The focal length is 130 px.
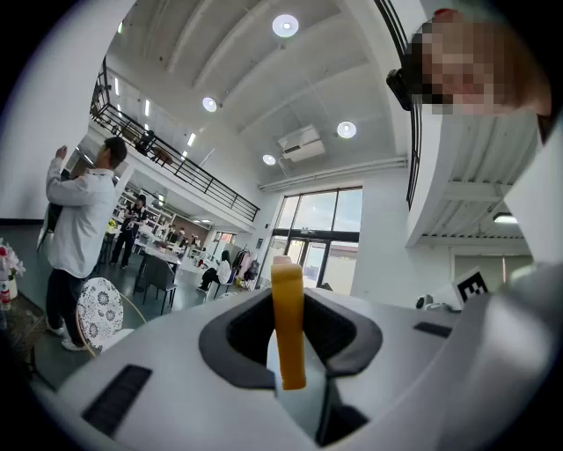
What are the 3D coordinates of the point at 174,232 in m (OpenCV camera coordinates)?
(-5.434, 0.448, 5.541)

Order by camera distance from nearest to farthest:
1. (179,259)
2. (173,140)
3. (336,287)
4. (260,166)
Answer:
(179,259)
(336,287)
(173,140)
(260,166)

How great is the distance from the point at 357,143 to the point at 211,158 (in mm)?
5523

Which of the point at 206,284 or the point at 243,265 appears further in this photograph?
the point at 243,265

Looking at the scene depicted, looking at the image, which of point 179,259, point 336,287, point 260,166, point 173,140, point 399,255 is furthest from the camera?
point 260,166

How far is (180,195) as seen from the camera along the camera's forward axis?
3.788 metres

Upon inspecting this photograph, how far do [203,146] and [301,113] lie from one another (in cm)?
387.4

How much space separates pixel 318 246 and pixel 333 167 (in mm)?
2929

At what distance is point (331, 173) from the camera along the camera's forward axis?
14.384ft

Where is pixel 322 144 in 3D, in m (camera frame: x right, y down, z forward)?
(1.274, -2.586, 3.863)

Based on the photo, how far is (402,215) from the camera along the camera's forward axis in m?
2.744

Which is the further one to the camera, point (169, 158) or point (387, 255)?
point (169, 158)

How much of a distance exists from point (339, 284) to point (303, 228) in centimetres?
224.9

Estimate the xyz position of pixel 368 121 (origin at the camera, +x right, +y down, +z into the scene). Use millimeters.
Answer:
(2592, -3152, 3031)

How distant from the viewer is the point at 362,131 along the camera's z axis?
3388mm

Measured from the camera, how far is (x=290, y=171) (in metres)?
5.827

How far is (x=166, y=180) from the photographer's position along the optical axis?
11.078 ft

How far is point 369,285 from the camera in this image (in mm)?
2640

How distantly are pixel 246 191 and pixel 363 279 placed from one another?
5.664 metres

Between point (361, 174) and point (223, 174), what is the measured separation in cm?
528.3

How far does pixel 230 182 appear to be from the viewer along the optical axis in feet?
17.758

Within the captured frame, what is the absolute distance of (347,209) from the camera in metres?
4.104

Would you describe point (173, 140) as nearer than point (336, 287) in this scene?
No
